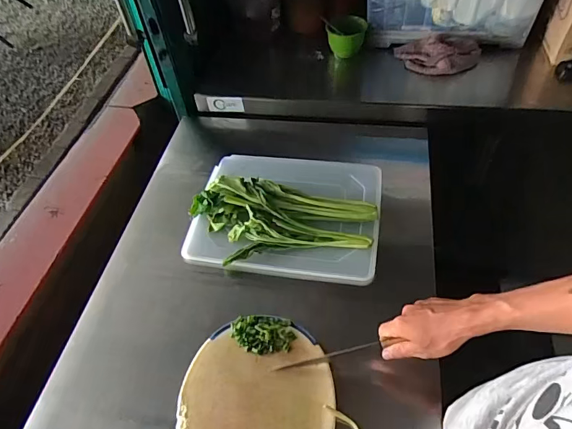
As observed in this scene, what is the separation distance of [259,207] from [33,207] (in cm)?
53.2

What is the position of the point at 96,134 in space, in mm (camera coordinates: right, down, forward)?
(-502, -211, 1113)

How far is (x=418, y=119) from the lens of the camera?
969 millimetres

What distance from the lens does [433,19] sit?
1028 mm

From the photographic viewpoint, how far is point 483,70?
100.4 cm

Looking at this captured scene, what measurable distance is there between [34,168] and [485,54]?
236.3 centimetres

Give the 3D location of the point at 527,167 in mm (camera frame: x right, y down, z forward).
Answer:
(549, -108, 960)

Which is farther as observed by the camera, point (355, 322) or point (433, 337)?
point (355, 322)

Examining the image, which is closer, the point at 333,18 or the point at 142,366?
the point at 142,366

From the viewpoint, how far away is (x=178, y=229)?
85.8cm

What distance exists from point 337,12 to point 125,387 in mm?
1027

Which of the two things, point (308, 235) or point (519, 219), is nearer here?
point (308, 235)

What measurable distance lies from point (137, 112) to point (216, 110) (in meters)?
0.263

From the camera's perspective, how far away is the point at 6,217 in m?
2.167

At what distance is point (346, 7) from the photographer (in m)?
1.128

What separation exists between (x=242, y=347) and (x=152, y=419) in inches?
6.42

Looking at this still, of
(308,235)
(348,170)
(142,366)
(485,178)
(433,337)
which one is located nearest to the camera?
(433,337)

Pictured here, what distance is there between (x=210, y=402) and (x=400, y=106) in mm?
727

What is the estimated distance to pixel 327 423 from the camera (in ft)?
1.893

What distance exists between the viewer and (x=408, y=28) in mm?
1054

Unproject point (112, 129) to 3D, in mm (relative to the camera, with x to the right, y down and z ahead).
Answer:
(-469, -228, 1136)

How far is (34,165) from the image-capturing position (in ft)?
7.864

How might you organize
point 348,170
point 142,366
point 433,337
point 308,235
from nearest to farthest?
point 433,337
point 142,366
point 308,235
point 348,170
